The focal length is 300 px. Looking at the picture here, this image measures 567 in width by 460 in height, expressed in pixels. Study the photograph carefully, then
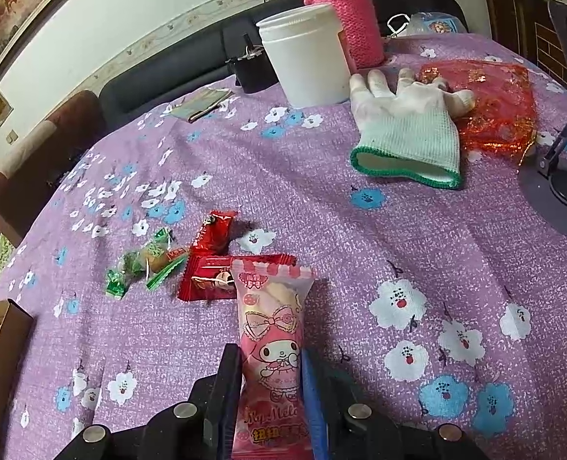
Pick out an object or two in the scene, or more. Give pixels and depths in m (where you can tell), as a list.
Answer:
- white jar (307, 58): 0.259 m
- white glove (410, 132): 0.187 m
- cardboard box (12, 333): 0.213 m
- pink-sleeved bottle (346, 19)
- pink cartoon snack packet (272, 324): 0.121 m
- red pouch (494, 102): 0.187 m

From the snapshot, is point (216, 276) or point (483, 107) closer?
point (216, 276)

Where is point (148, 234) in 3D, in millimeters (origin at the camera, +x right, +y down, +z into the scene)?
(-117, 2, 246)

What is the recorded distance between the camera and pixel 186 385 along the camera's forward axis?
0.460 feet

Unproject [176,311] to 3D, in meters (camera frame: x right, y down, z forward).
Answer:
(-0.068, 0.051, 0.179)

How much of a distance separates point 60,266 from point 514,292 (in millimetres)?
418

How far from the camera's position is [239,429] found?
0.303 feet

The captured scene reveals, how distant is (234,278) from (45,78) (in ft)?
7.518

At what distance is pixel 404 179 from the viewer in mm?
189

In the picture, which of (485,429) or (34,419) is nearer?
(485,429)

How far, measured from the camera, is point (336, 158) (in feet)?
0.721

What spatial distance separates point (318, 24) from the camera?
23.6cm

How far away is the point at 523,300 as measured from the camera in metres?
0.109

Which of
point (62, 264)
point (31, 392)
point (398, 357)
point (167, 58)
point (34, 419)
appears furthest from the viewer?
point (167, 58)

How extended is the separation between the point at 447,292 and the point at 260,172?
16.0cm

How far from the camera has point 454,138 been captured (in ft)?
0.569

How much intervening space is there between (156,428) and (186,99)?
0.559 m

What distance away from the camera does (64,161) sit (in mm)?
1261
